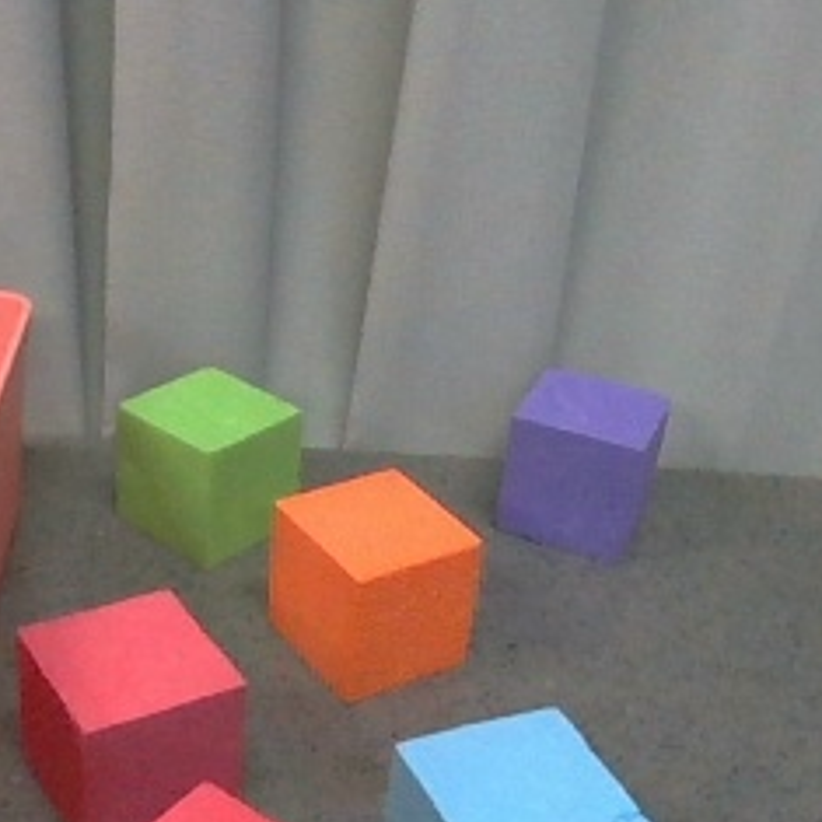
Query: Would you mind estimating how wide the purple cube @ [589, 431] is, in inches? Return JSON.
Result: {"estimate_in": 2.7}
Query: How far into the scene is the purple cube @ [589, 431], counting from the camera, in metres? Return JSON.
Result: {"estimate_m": 0.626}
